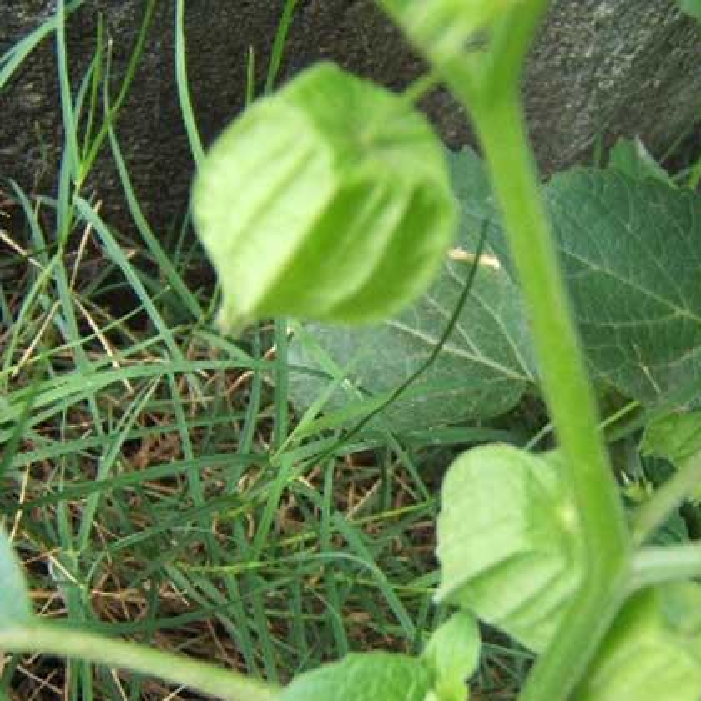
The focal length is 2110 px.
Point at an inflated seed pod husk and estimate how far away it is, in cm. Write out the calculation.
Position in the image: (324, 204)
Edge pixels: (221, 281), (428, 124)
Span in pixels = √((428 − 221)² + (281 − 124)²) = 260 px
True span ≈ 2.7 cm
Depth = focal length × true span ÷ span in pixels = 2110 × 2.7 ÷ 260 = 21.9 cm
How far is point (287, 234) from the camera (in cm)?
22.1
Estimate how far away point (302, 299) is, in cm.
22.7
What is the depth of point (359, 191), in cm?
21.7
